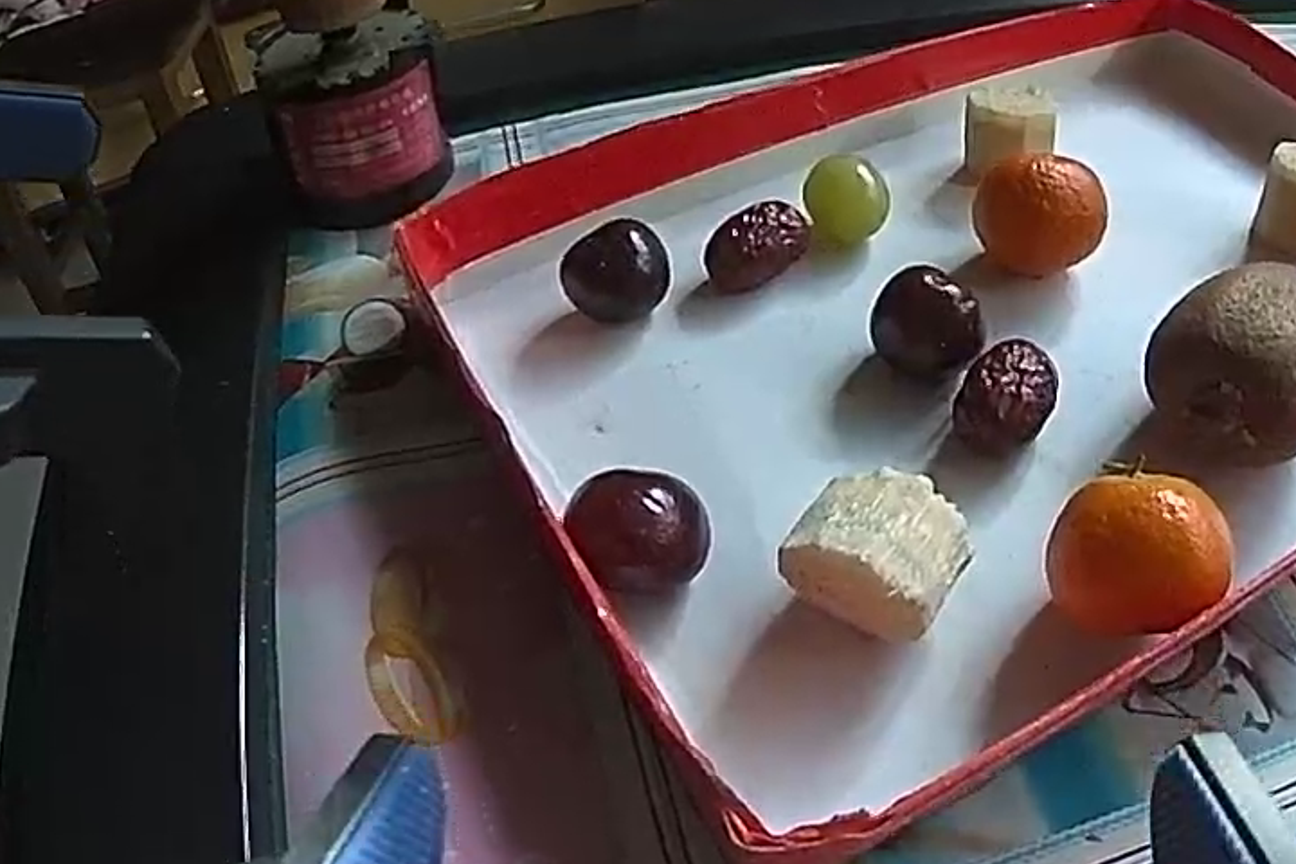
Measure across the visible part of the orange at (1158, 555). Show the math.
True span ≈ 3.6 cm
Edge pixels: (1046, 555), (1232, 555)
Span in the image = 1232 - 1046 = 186 px
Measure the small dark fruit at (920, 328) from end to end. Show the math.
True span ≈ 2.6 cm
Edge pixels: (886, 364), (963, 286)
Span in the image = √((963 - 886)² + (364 - 286)²) = 110 px
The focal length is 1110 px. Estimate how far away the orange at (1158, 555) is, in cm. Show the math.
Distance from the camera = focal length × true span / span in the image = 1110 × 3.6 / 186 = 21.5 cm
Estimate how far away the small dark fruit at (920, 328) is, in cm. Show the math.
Distance from the camera = focal length × true span / span in the image = 1110 × 2.6 / 110 = 26.2 cm
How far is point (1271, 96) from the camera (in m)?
0.35
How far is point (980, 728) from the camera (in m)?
0.21
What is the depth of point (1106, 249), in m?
0.31
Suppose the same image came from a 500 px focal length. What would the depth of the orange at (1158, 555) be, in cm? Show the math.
Distance from the camera = focal length × true span / span in the image = 500 × 3.6 / 186 = 9.7 cm
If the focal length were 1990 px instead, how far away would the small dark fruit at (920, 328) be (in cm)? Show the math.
Distance from the camera = focal length × true span / span in the image = 1990 × 2.6 / 110 = 47.0 cm
